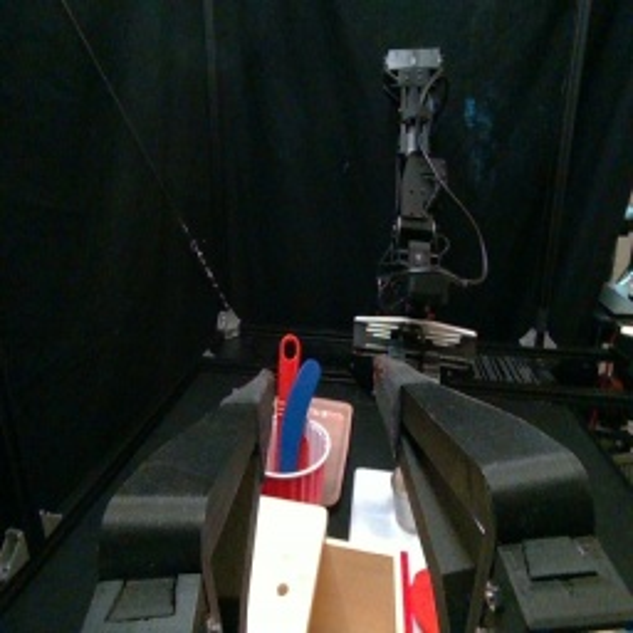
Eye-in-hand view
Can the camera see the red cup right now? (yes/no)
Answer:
Yes
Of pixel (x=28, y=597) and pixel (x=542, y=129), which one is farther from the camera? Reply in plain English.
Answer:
Pixel (x=542, y=129).
